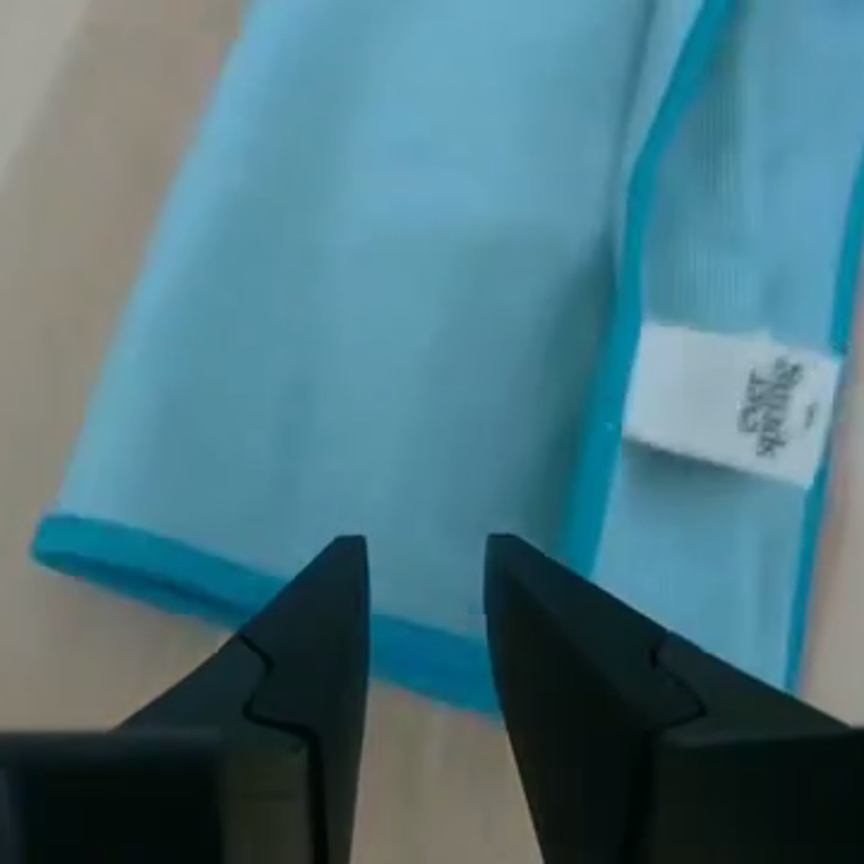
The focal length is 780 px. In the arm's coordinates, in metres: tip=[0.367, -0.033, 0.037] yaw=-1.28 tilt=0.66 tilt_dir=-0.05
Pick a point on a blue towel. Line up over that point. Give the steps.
Blue towel: at (493, 178)
Where the gripper would land: (355, 596)
Error right in the image ≈ 0.030 m
Error up in the image ≈ 0.092 m
Image right, in the arm's axes = (cos(yaw), sin(yaw)) = (cos(-1.28), sin(-1.28)) = (0.287, -0.958)
Image up, in the arm's axes = (-sin(yaw), cos(yaw)) = (0.958, 0.287)
Move = error right × image right + error up × image up = 0.030 × (0.287, -0.958) + 0.092 × (0.958, 0.287) = (0.097, -0.002) m
New position = tip + move = (0.367, -0.033) + (0.097, -0.002) = (0.464, -0.035) m
Length of the move = √(0.097² + (-0.002)²) = 0.097 m
Lined up already (within 0.02 m)? 0.097 ≥ 0.02, so no
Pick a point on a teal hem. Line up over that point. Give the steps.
Teal hem: at (152, 567)
Where the gripper would land: (355, 596)
Error right in the image ≈ -0.038 m
Error up in the image ≈ 0.004 m
Image right, in the arm's axes = (cos(yaw), sin(yaw)) = (cos(-1.28), sin(-1.28)) = (0.287, -0.958)
Image up, in the arm's axes = (-sin(yaw), cos(yaw)) = (0.958, 0.287)
Move = error right × image right + error up × image up = -0.038 × (0.287, -0.958) + 0.004 × (0.958, 0.287) = (-0.007, 0.038) m
New position = tip + move = (0.367, -0.033) + (-0.007, 0.038) = (0.360, 0.005) m
Length of the move = √((-0.007)² + 0.038²) = 0.039 m
Lined up already (within 0.02 m)? 0.039 ≥ 0.02, so no
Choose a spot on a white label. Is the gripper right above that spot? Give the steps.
White label: at (728, 404)
Where the gripper would land: (355, 596)
Error right in the image ≈ 0.085 m
Error up in the image ≈ 0.043 m
Image right, in the arm's axes = (cos(yaw), sin(yaw)) = (cos(-1.28), sin(-1.28)) = (0.287, -0.958)
Image up, in the arm's axes = (-sin(yaw), cos(yaw)) = (0.958, 0.287)
Move = error right × image right + error up × image up = 0.085 × (0.287, -0.958) + 0.043 × (0.958, 0.287) = (0.066, -0.069) m
New position = tip + move = (0.367, -0.033) + (0.066, -0.069) = (0.433, -0.102) m
Length of the move = √(0.066² + (-0.069)²) = 0.095 m
Lined up (within 0.02 m)? 0.095 ≥ 0.02, so no
